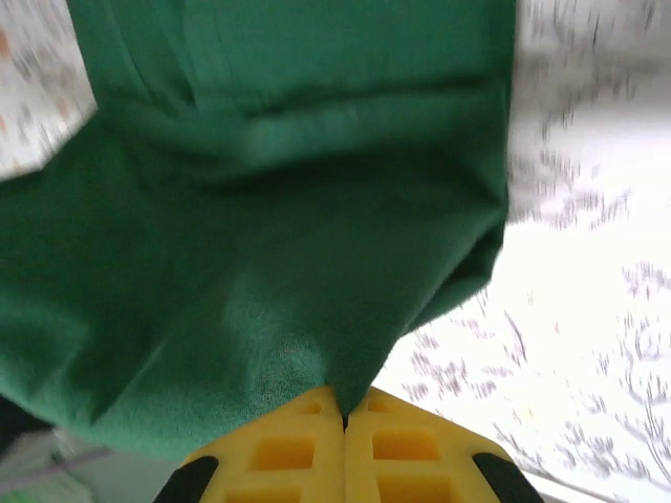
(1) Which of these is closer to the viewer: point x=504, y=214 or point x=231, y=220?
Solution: point x=504, y=214
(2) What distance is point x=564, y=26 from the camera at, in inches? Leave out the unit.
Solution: 6.0
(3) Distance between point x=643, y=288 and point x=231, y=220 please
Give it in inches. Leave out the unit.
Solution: 7.5
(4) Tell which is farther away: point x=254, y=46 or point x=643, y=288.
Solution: point x=254, y=46
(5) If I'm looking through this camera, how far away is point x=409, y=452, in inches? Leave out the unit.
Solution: 2.8
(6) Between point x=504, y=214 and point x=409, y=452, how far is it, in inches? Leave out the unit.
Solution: 5.4
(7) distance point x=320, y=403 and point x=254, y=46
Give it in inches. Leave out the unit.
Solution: 7.8
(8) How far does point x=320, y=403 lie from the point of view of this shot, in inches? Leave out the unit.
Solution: 3.2
